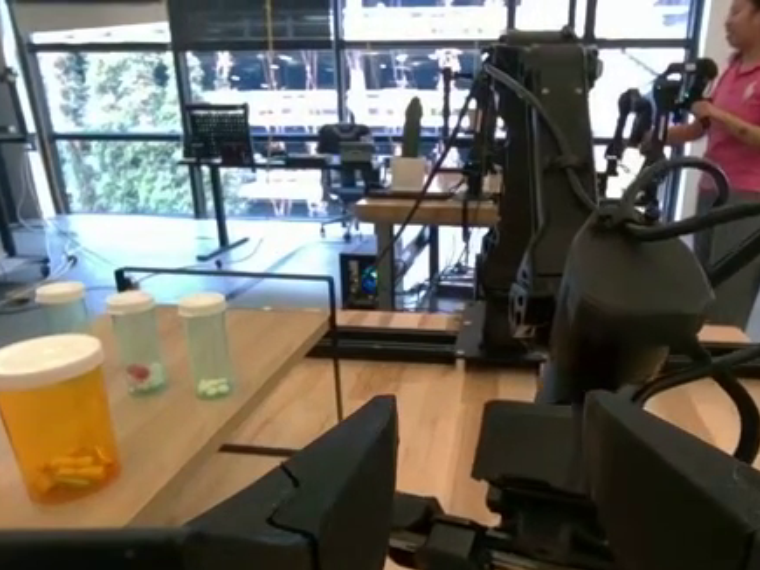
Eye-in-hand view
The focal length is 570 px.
If x increases rightward in the image, is the image x of the bottle at (x=205, y=305) minus the image x of the white cap at (x=34, y=364) positive or negative? positive
From which side of the photo should a sideways-moving cover start so that the bottle at (x=205, y=305) stays visible longer than the white cap at (x=34, y=364), right or left? left
